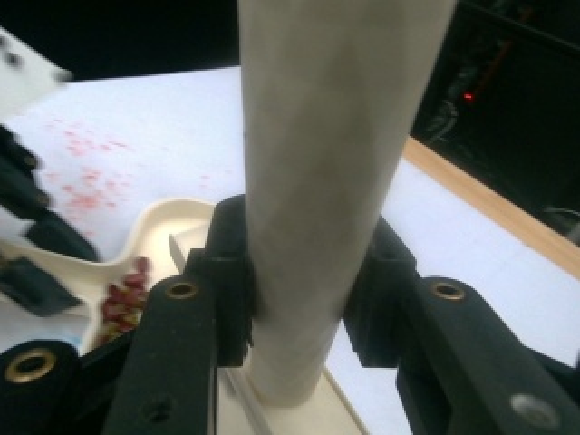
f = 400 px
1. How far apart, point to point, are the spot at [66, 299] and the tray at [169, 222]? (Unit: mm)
99 mm
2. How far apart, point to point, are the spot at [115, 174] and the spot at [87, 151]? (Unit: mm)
39 mm
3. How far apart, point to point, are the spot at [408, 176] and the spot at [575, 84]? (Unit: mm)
1452 mm
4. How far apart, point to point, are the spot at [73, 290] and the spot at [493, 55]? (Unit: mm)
1996 mm
